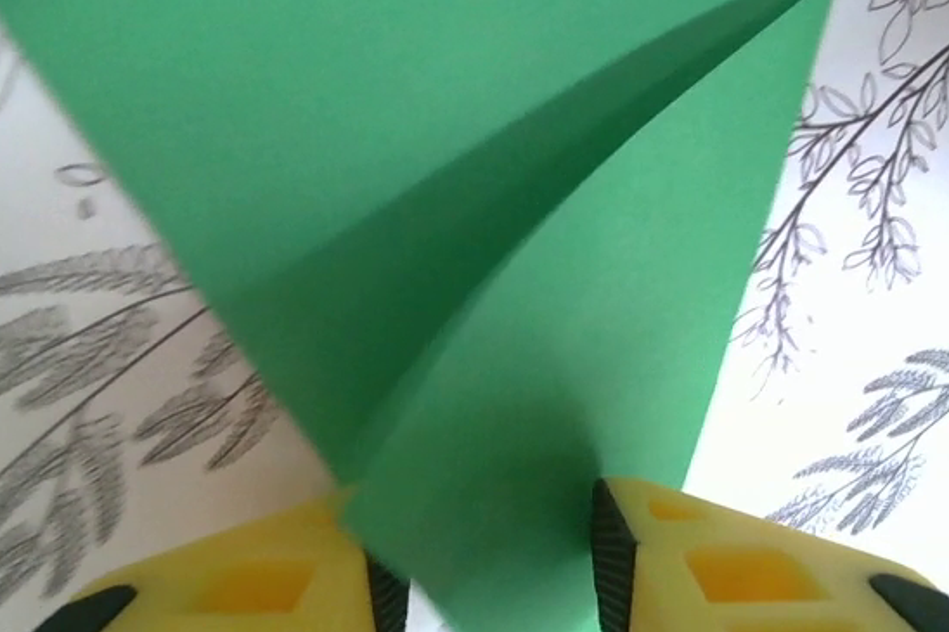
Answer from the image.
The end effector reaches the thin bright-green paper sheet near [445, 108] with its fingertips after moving 0 inches left, 2 inches up and 1 inch forward.
